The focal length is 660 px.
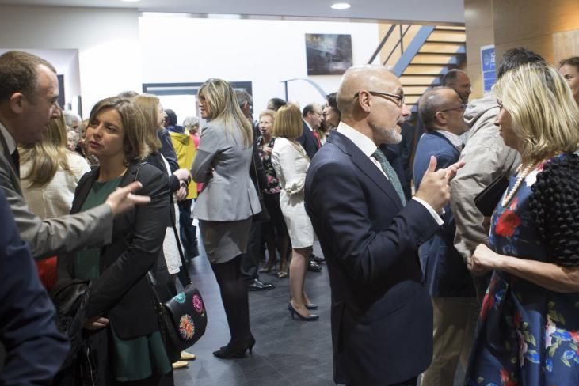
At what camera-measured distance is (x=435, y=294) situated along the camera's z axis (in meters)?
3.07

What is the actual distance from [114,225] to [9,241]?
1153mm

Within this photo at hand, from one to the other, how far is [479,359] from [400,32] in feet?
43.2

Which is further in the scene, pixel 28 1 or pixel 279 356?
pixel 28 1

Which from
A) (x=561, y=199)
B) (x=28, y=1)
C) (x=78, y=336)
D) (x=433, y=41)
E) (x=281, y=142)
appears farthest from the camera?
(x=433, y=41)

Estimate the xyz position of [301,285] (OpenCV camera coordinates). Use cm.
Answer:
(9, 71, 507)

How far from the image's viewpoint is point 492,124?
276 cm

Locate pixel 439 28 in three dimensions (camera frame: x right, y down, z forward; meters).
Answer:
(3.08, -3.39, 13.34)

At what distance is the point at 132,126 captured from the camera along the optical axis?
2563mm

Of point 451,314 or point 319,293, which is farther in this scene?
point 319,293

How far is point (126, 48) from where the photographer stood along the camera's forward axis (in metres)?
9.41

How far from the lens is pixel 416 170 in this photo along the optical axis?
321 cm

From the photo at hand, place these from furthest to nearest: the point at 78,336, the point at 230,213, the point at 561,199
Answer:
the point at 230,213 → the point at 78,336 → the point at 561,199

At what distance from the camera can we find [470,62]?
910cm

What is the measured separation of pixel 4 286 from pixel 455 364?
2.34 m

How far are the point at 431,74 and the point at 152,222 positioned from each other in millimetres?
11955

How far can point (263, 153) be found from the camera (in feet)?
21.9

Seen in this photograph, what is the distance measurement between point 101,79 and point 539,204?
326 inches

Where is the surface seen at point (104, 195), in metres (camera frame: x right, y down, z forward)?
(-0.69, 0.01, 2.52)

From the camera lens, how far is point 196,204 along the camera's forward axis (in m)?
4.49

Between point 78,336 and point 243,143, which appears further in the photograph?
point 243,143

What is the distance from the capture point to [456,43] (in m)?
13.6

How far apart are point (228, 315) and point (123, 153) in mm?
2005
